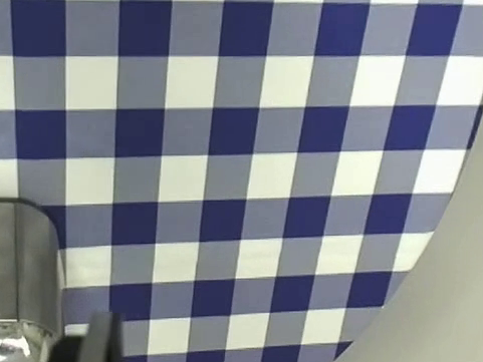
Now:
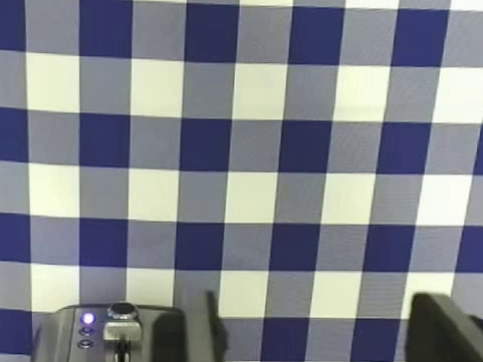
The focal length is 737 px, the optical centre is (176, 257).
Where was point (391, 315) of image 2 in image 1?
[237, 195]
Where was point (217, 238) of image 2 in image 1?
[59, 125]
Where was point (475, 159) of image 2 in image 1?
[316, 40]
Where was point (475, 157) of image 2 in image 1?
[316, 38]
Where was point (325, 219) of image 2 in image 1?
[169, 103]
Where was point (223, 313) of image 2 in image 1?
[70, 201]
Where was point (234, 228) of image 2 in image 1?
[76, 115]
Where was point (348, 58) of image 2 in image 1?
out of view
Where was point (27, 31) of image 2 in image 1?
out of view
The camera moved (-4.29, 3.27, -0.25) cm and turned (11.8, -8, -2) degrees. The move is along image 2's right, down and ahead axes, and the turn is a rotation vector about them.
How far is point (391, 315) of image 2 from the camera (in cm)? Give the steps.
Match in image 1: (237, 195)
Lens distortion: small
Corrected for the turn = (237, 195) rotated by (-11.8, 8, 2) degrees = (343, 352)
Shift in x = 343 - 391 = -48 px
Pixels from centre = 343 - 176 = 167 px
Depth = (focal length × move right - pixels from centre × move ahead) / shift = (737 × (-4.29) - 167 × (-0.25)) / (-48) = (-3161.73 - (-41.75)) / (-48) = -3119.98 / (-48) = 65.0 cm
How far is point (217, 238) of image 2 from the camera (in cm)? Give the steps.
Match in image 1: (59, 125)
Lens distortion: small
Corrected for the turn = (59, 125) rotated by (-11.8, 8, 2) degrees = (166, 277)
Shift in x = 166 - 217 = -51 px
Pixels from centre = 166 - 176 = -10 px
Depth = (focal length × move right - pixels from centre × move ahead) / shift = (737 × (-4.29) - (-10) × (-0.25)) / (-51) = (-3161.73 - 2.5) / (-51) = -3164.23 / (-51) = 62.0 cm
